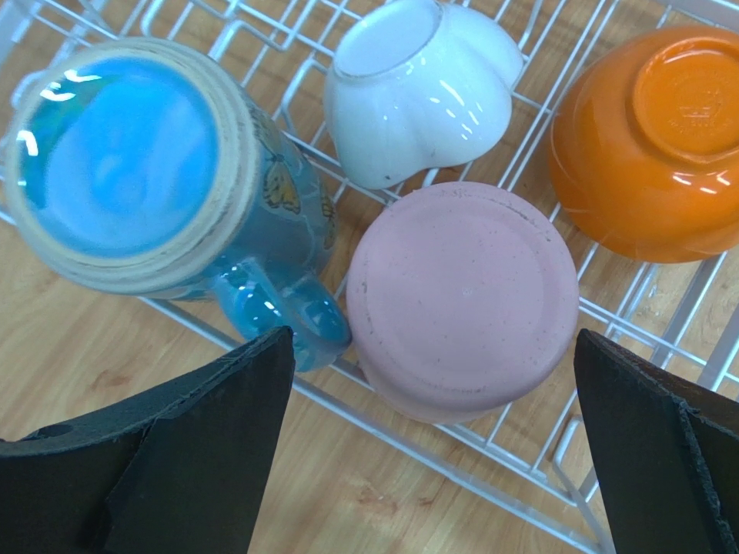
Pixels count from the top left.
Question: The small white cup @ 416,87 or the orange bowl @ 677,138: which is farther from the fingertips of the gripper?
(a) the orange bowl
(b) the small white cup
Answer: a

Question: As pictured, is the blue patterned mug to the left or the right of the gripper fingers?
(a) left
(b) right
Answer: a

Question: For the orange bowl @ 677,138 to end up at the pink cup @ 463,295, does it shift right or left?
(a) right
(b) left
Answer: b

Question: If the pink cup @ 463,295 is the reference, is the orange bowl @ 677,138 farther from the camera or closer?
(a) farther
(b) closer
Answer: a

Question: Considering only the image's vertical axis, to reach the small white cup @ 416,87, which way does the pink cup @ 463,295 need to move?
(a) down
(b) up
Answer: b

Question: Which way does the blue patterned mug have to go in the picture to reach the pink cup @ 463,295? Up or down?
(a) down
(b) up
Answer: a

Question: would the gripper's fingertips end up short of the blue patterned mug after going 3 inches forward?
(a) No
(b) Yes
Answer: a

